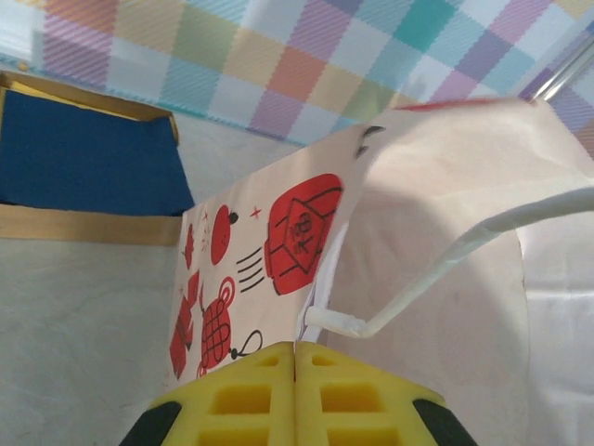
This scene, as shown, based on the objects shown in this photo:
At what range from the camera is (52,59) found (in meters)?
0.563

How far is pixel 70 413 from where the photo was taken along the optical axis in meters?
0.303

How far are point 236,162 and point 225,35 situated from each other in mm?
206

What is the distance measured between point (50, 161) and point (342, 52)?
0.507 m

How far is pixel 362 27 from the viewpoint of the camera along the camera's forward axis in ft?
2.092

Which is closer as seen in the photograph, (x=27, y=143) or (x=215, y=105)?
(x=27, y=143)

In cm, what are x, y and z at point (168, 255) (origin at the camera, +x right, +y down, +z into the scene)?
(-15.1, 3.8, 44.6)

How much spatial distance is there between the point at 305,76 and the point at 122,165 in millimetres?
391

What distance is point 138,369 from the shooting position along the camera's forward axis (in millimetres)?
349

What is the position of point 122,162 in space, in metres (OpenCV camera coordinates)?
(-0.215, -0.078, 0.459)

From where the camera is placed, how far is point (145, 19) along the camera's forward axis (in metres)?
0.551

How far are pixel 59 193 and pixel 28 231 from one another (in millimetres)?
49

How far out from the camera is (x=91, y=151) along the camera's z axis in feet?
1.468

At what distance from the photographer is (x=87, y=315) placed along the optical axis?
1.176 ft

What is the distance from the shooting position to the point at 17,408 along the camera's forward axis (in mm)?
289

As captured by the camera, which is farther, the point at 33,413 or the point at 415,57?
the point at 415,57

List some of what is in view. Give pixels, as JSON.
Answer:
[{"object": "paper bag", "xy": [278, 242]}]

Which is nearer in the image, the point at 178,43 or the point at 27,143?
the point at 27,143
